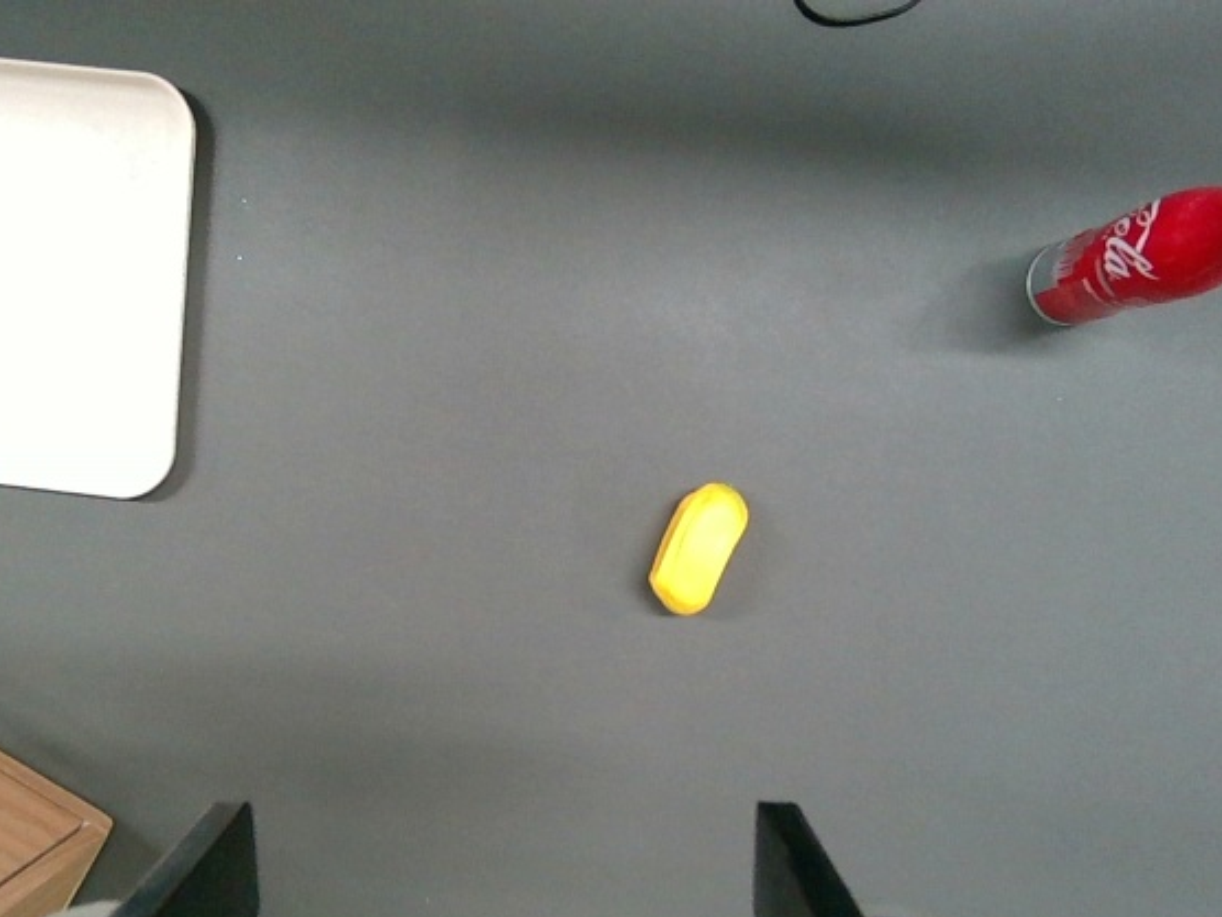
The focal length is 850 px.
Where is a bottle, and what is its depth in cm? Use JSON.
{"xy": [1170, 251], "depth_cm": 39.7}
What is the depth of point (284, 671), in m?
0.557
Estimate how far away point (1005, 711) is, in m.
0.548
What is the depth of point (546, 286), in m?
0.529
